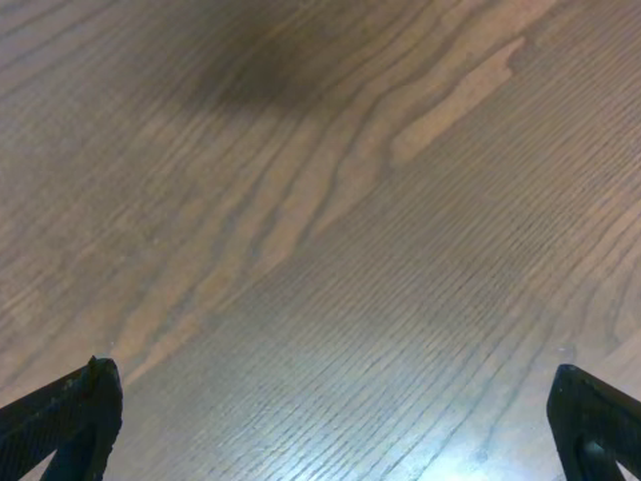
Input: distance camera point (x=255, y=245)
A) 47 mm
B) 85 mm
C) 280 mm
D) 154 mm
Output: C
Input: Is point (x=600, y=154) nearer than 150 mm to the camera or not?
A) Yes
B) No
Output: B
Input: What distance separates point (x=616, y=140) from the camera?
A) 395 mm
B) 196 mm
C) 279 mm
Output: C
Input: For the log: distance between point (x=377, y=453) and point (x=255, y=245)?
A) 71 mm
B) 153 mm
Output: B
